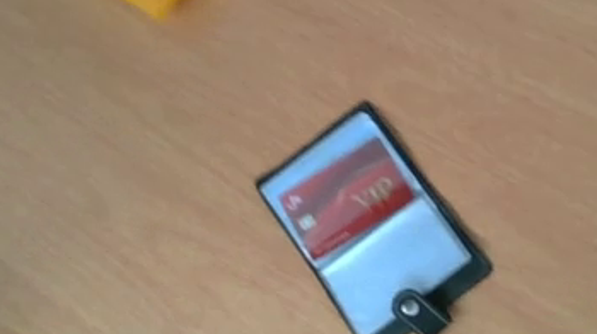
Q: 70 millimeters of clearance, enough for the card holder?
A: No.
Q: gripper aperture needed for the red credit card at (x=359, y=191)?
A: 54 millimeters.
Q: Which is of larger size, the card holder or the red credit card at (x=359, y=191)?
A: The card holder.
